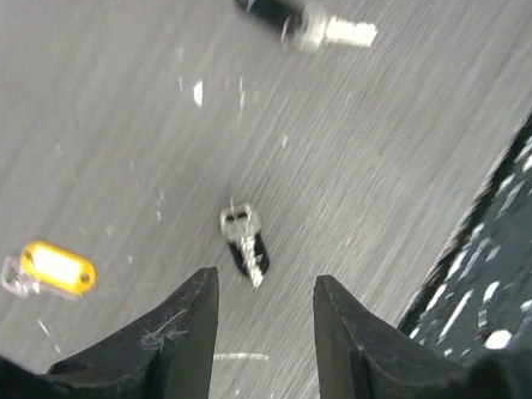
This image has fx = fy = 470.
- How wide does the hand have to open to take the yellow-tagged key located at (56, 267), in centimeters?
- About 2.5 cm.
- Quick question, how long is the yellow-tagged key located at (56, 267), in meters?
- Best guess, 0.051 m.
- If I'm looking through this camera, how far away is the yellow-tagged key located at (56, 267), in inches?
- Roughly 11.9 in.
